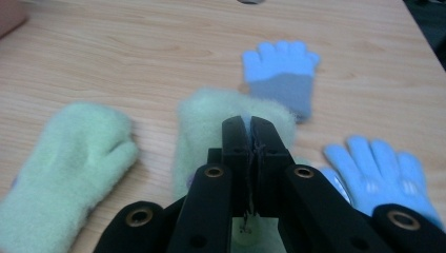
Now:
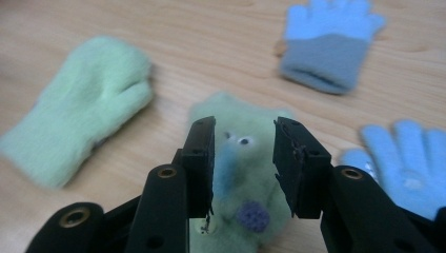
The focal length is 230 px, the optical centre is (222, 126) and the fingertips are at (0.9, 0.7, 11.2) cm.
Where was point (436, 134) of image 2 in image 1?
[378, 143]
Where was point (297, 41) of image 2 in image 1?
[257, 82]
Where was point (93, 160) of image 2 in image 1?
[89, 226]
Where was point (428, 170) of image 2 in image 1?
[380, 174]
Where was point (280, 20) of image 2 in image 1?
[238, 65]
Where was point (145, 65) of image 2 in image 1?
[127, 124]
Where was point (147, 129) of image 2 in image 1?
[138, 184]
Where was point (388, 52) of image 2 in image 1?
[328, 81]
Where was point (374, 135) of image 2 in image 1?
[335, 152]
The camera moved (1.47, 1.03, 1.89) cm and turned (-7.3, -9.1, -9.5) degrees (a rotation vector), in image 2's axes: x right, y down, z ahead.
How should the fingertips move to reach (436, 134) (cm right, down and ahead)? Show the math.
In image 1: (378, 143)
Lens distortion: small, but the shift is too small to rely on once the turn is undone
Depth ~ 15.3 cm
Right of the camera ~ 14.4 cm
Down from the camera ~ 0.6 cm
From the fingertips = (right, down, depth) - fingertips = (14.4, 0.6, 15.3) - (0.9, 0.7, 11.2) = (13.5, -0.1, 4.1) cm
Between the fingers? no
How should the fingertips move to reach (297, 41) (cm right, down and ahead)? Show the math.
In image 1: (257, 82)
Lens distortion: small, but the shift is too small to rely on once the turn is undone
Depth ~ 19.9 cm
Right of the camera = (x - centre x) * depth / focal length = (297 - 222) * 19.9 / 230 = 6.5 cm
Down from the camera = (y - centre y) * depth / focal length = (41 - 126) * 19.9 / 230 = -7.4 cm
From the fingertips = (right, down, depth) - fingertips = (6.5, -7.4, 19.9) - (0.9, 0.7, 11.2) = (5.6, -8.1, 8.7) cm
Between the fingers? no
